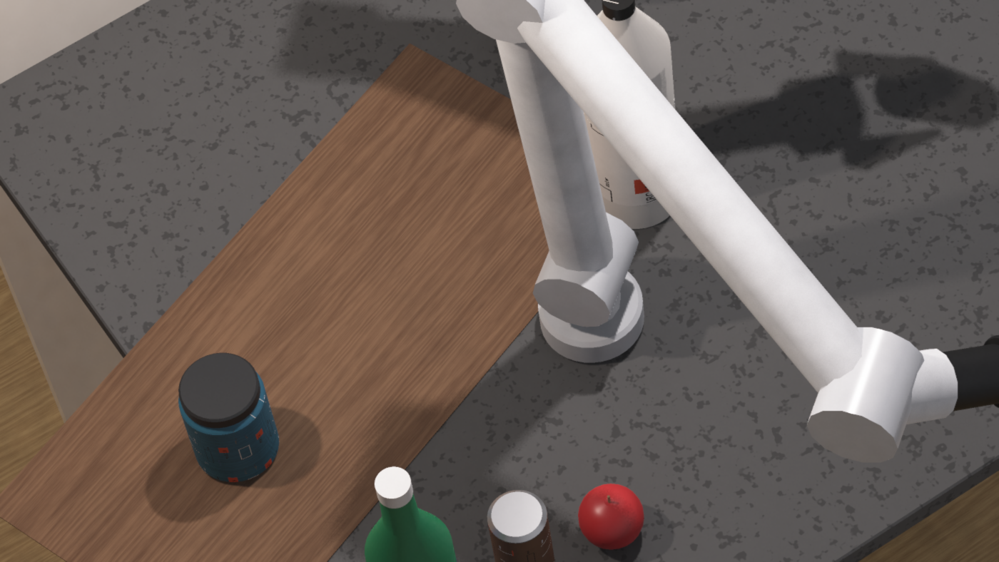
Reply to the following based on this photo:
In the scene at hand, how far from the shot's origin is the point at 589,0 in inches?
128.15

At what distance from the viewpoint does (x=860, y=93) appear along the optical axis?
316.0cm

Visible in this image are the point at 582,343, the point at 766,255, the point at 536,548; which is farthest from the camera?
the point at 582,343

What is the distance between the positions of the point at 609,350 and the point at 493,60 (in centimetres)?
38.4

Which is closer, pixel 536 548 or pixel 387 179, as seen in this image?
pixel 536 548

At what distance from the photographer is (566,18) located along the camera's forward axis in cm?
258.2

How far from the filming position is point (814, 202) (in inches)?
121.83

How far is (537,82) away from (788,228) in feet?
1.580

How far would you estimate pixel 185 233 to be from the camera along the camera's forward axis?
314.2cm

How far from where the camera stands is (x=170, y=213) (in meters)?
3.156

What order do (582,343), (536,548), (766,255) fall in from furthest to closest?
(582,343), (536,548), (766,255)

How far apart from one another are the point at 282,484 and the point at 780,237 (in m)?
0.624

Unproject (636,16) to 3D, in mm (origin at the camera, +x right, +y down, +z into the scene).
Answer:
(124, -240, 2875)

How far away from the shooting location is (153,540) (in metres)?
2.953

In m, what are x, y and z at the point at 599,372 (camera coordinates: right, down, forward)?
(0.095, 0.087, 3.011)

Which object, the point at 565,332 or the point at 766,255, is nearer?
the point at 766,255

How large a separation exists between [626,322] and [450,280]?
0.192 m

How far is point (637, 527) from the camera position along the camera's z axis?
113.27 inches

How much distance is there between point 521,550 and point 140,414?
0.452 m

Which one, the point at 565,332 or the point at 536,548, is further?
the point at 565,332

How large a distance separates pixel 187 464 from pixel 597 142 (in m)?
0.493

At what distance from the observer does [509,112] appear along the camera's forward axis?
3185 millimetres

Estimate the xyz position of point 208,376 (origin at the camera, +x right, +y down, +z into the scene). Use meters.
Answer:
(-0.267, 0.088, 2.911)
